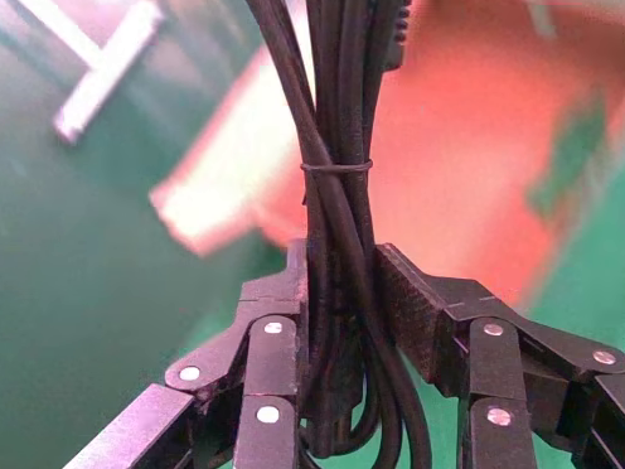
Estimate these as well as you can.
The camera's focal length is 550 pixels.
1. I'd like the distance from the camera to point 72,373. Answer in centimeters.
49.1 centimeters
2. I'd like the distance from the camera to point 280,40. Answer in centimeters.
12.6 centimeters
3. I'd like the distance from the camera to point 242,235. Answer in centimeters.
46.9 centimeters
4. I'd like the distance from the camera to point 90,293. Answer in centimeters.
51.0 centimeters
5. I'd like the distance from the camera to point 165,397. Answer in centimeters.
9.8 centimeters
